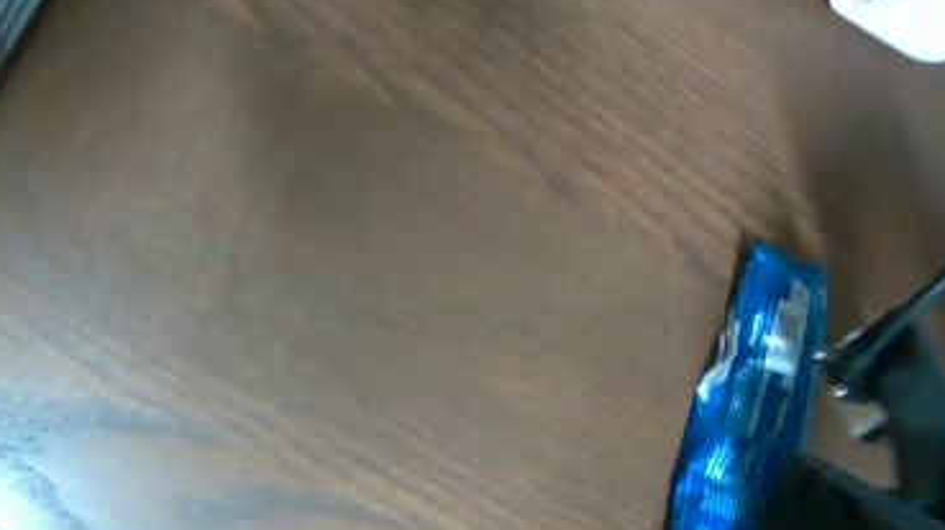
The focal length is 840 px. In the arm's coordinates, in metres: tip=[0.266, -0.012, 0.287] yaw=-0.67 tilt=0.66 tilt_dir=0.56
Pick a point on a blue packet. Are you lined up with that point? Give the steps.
Blue packet: pixel (751, 403)
Going straight down, the gripper lands at: (193, 374)
Error right in the picture ~ 0.283 m
Error up in the picture ~ -0.014 m
Picture right, in the arm's axes = (cos(yaw), sin(yaw)) = (cos(-0.67), sin(-0.67)) = (0.784, -0.621)
Picture up, in the arm's axes = (-sin(yaw), cos(yaw)) = (0.621, 0.784)
Move = error right * picture right + error up * picture up = 0.283 * (0.784, -0.621) + (-0.014) * (0.621, 0.784) = (0.213, -0.187) m
Goal = tip + move = (0.266, -0.012) + (0.213, -0.187) = (0.479, -0.199) m
Length of the move = sqrt(0.213**2 + (-0.187)**2) = 0.283 m
Lined up (within 0.02 m)? 0.283 >= 0.02, so no
